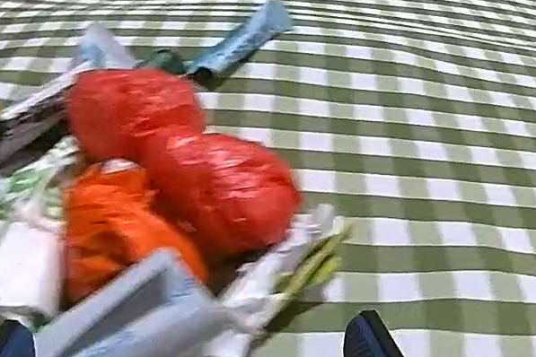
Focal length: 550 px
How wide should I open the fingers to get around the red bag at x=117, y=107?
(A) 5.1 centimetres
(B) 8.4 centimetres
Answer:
(A)
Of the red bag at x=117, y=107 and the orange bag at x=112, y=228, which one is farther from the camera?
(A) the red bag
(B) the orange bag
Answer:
(A)
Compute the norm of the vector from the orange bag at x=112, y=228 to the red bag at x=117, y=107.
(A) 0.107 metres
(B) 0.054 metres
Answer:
(B)
